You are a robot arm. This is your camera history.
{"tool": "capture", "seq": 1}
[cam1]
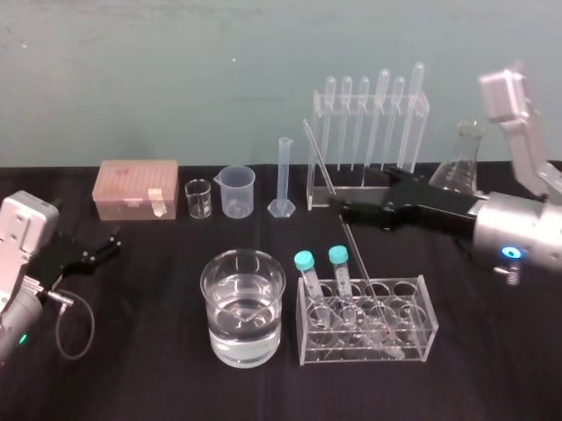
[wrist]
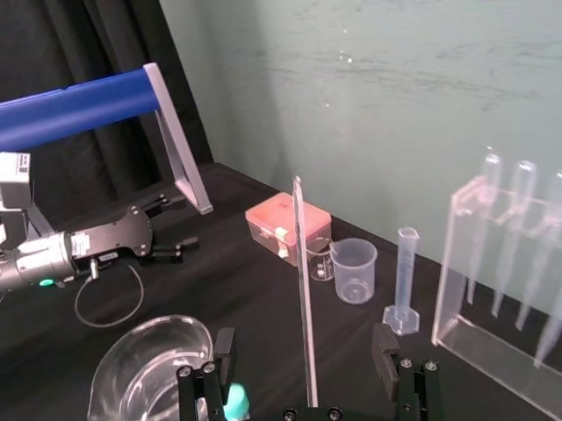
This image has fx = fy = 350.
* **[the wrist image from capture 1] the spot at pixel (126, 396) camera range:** 28.8 cm
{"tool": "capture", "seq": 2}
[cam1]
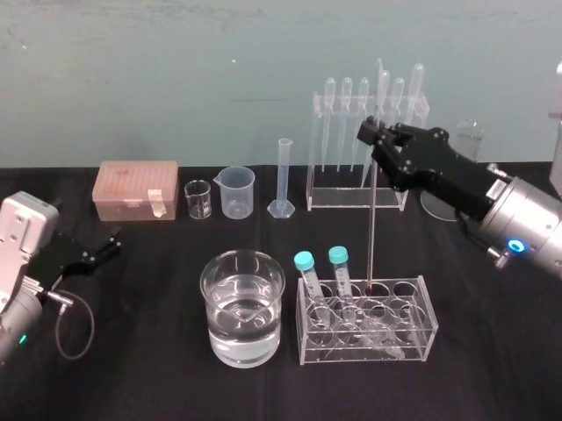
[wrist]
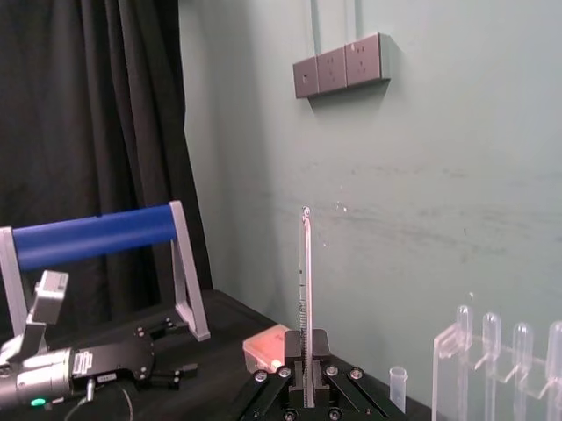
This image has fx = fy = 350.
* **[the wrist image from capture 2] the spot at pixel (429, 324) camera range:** 75.6 cm
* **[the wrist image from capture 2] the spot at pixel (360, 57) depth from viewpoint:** 71.6 cm
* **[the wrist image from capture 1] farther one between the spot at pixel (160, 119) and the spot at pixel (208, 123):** The spot at pixel (208, 123)
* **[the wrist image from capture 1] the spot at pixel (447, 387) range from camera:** 33.8 cm
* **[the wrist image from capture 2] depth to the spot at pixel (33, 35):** 105.7 cm
